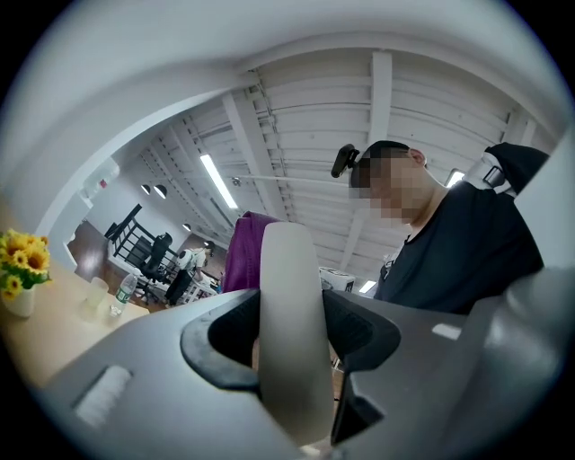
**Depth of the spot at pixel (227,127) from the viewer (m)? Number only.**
1.84

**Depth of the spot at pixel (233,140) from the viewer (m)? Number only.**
2.03

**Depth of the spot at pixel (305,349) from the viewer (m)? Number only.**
0.07

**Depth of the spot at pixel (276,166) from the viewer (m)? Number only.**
2.16

